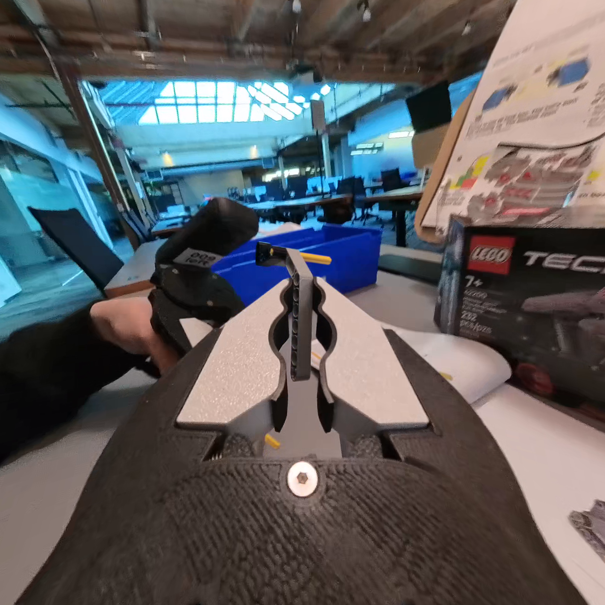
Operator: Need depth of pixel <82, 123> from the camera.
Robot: It's about 3725 millimeters away.
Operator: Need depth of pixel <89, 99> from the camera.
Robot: It's about 4146 millimeters away.
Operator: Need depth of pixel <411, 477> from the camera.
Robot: It's about 50 millimeters away.
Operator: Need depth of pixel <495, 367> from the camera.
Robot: It's about 213 millimeters away.
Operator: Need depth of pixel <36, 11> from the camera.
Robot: It's about 2865 millimeters away.
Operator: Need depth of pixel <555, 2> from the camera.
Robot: It's about 307 millimeters away.
